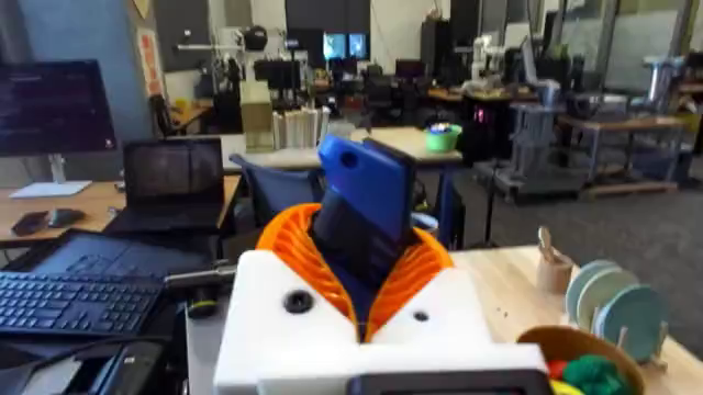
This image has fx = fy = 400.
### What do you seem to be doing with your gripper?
Holding up a blue object

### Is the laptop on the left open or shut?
Open

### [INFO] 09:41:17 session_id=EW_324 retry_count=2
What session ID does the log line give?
EW_324

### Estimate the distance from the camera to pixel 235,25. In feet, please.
I'd estimate 18.8 ft.

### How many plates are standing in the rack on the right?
There are three plates in the rack.

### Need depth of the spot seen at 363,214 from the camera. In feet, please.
Somewhere near 0.5 ft.

